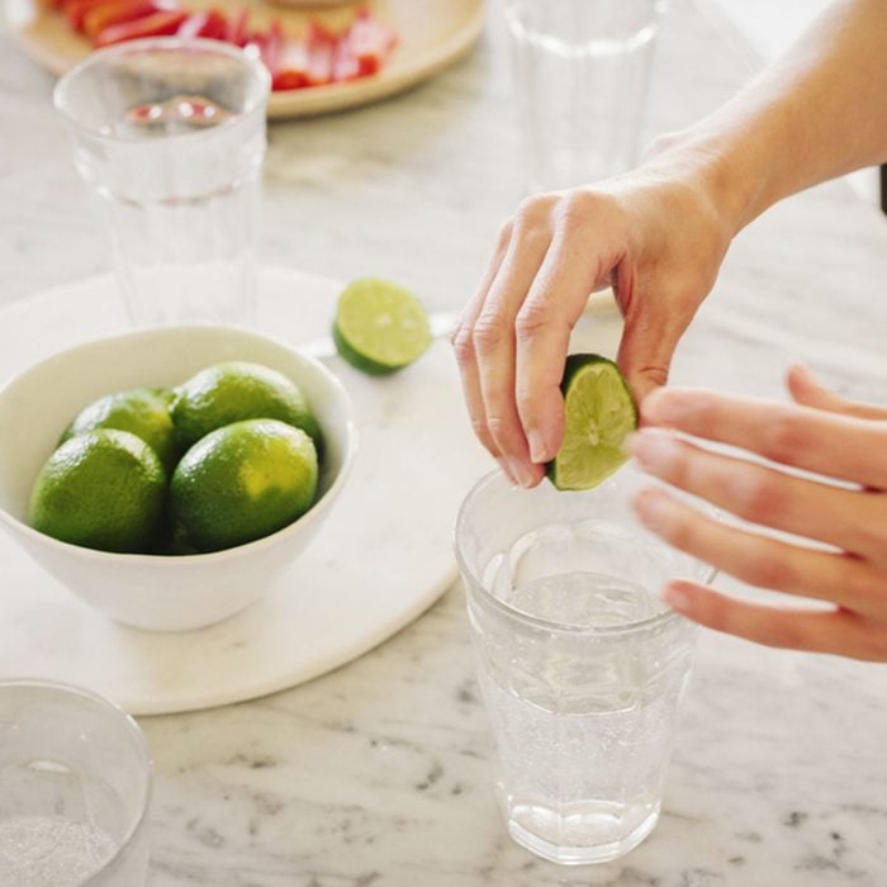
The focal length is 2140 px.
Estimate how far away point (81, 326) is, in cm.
96.1
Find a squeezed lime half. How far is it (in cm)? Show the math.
Location: (592, 422)
Edge pixels: (580, 489), (602, 357)
Size in pixels = sqrt((602 - 580)^2 + (489 - 357)^2) = 134 px
Physical size ≈ 4.5 cm
Distance from the camera = focal length * physical size / size in pixels = 2140 * 4.5 / 134 = 71.9 cm
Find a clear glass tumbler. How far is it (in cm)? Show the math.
Location: (573, 659)
Edge pixels: (554, 488), (596, 861)
Size in pixels = sqrt((596 - 554)^2 + (861 - 488)^2) = 375 px
Physical size ≈ 12.5 cm
Distance from the camera = focal length * physical size / size in pixels = 2140 * 12.5 / 375 = 71.3 cm
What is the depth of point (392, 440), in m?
0.890
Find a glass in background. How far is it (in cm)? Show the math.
Location: (174, 172)
Edge pixels: (151, 41), (199, 319)
Size in pixels = sqrt((199 - 151)^2 + (319 - 41)^2) = 282 px
Physical size ≈ 13.0 cm
Distance from the camera = focal length * physical size / size in pixels = 2140 * 13.0 / 282 = 98.7 cm
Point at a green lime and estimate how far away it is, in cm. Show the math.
Location: (238, 401)
Edge pixels: (172, 403), (306, 399)
Size in pixels = sqrt((306 - 172)^2 + (403 - 399)^2) = 134 px
Physical size ≈ 5.0 cm
Distance from the camera = focal length * physical size / size in pixels = 2140 * 5.0 / 134 = 79.9 cm
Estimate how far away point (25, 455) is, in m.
0.809
